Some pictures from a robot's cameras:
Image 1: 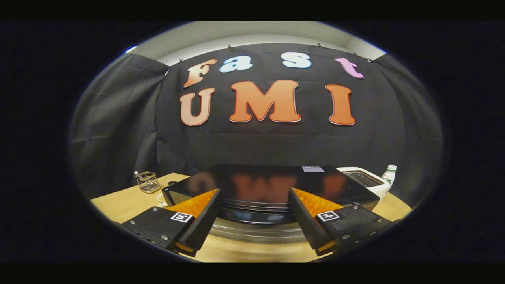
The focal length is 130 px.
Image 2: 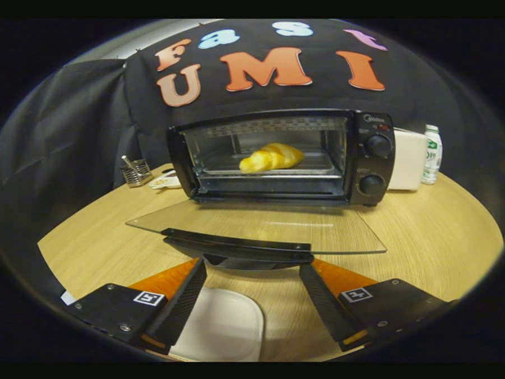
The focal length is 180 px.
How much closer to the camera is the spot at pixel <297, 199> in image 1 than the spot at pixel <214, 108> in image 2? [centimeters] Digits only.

63.3

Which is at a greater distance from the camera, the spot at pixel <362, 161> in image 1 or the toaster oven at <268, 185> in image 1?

spot at pixel <362, 161> in image 1

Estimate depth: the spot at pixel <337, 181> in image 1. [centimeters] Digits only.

19.3

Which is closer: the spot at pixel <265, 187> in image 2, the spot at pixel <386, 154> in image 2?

spot at pixel <386, 154> in image 2

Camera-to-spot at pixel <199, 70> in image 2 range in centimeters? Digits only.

65.6

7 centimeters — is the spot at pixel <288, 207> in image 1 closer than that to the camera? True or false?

False.

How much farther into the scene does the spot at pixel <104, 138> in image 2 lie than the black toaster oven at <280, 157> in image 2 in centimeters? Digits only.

42.8

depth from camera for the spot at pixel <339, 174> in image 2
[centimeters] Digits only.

27.6

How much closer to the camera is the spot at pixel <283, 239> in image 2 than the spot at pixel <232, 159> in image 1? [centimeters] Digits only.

45.1

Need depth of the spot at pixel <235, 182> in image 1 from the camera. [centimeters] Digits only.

21.3

